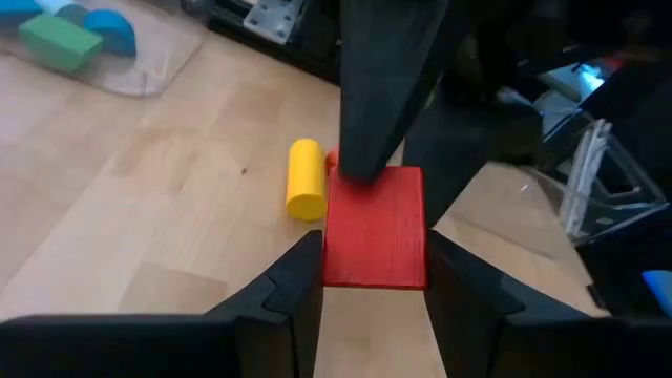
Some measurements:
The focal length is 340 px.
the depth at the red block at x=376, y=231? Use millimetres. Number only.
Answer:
97
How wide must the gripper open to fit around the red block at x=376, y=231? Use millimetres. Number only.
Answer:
28
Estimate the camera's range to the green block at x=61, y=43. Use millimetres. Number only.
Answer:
236
